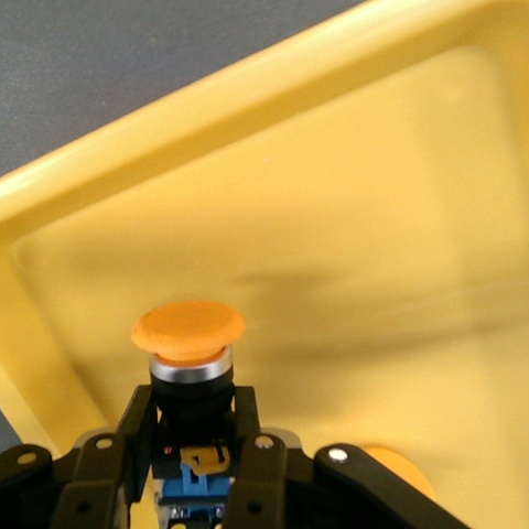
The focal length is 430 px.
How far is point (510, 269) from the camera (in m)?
0.175
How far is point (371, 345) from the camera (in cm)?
19.4
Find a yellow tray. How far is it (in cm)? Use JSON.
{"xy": [354, 186], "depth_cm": 17.1}
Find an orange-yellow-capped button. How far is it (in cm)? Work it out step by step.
Pixel: (186, 331)
Opposite edges: (132, 332), (243, 332)
Apparent size = 243 - 132 = 111 px
Actual size ~ 3.8 cm
Distance = focal length * actual size / apparent size = 430 * 3.8 / 111 = 14.7 cm
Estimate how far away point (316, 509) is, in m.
0.104
